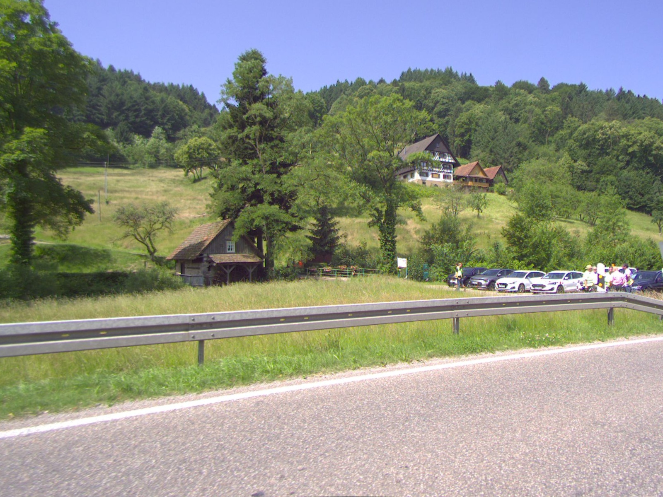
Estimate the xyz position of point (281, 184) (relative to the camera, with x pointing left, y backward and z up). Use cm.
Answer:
(460, -3849, 575)

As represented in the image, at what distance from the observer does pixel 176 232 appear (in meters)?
63.9

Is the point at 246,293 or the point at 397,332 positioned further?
the point at 246,293

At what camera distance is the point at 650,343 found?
6759 mm

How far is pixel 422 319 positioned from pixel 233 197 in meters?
35.3

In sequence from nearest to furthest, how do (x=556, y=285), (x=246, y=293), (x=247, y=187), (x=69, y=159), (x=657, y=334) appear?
(x=657, y=334)
(x=246, y=293)
(x=556, y=285)
(x=69, y=159)
(x=247, y=187)

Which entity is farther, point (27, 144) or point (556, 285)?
point (27, 144)

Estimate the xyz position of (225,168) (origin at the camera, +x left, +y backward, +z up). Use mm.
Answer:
(9720, -38291, 7119)

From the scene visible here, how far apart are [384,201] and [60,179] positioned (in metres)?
31.3

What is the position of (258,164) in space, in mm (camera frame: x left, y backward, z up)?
(7663, -43877, 8541)

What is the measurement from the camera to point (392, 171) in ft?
158

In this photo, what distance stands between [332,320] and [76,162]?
122 feet

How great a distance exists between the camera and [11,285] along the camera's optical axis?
2254cm

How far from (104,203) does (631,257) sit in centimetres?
8505

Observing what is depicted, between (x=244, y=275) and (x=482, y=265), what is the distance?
2314cm

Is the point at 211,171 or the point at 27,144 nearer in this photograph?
the point at 27,144

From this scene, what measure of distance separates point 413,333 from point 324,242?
3602 centimetres

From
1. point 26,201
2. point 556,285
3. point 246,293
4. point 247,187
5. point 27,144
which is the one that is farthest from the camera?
point 247,187

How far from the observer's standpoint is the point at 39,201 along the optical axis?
108 feet

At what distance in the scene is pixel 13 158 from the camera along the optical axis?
25.9m

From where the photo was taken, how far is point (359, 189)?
47390 mm

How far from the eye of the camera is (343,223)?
70239 millimetres

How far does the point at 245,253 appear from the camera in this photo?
40.9 metres
